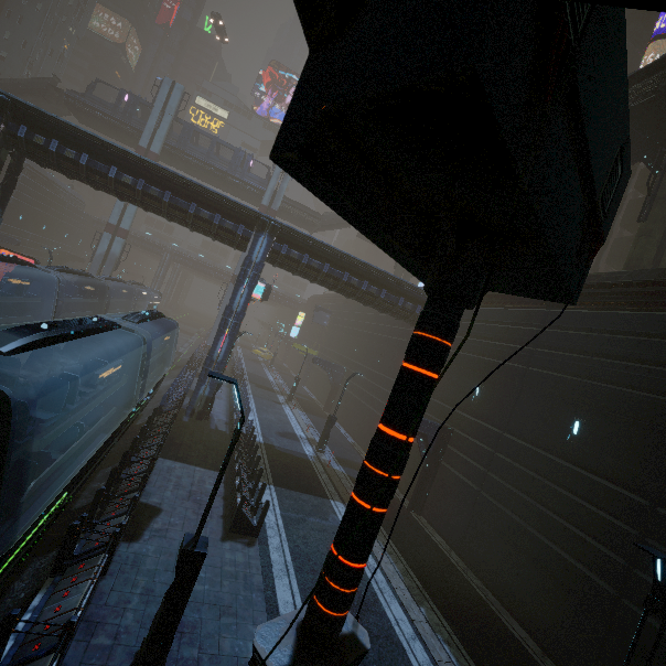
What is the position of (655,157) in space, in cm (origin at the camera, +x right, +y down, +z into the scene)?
(1636, -893, 1839)

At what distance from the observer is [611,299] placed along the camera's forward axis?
14341 mm

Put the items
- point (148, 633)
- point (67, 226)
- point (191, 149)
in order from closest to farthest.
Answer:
point (148, 633)
point (191, 149)
point (67, 226)

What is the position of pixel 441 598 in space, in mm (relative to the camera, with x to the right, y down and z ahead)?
(3785, 9272, 12339)

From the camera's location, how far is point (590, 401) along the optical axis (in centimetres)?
1317

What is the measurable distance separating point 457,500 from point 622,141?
1798 centimetres

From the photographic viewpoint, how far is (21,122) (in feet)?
54.1

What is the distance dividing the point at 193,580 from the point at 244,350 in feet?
183

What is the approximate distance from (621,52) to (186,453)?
17.1 metres

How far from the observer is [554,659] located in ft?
37.5

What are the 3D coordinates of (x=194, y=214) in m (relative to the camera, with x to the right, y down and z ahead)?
(-7.55, -6.46, 19.11)

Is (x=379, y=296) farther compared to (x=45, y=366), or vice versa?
(x=379, y=296)

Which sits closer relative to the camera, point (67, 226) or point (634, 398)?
point (634, 398)

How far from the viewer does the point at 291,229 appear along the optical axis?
2034 cm

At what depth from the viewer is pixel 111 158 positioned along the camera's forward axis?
684 inches

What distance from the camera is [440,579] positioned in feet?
44.3

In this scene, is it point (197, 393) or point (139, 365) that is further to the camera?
point (197, 393)

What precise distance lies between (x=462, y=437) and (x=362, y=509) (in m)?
17.7

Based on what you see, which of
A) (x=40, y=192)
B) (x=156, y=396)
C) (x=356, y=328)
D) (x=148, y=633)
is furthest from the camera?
(x=40, y=192)

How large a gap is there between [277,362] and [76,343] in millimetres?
51314

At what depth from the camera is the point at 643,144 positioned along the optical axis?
19.3m

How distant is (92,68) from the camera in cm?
7785

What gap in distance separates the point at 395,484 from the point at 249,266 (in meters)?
18.8
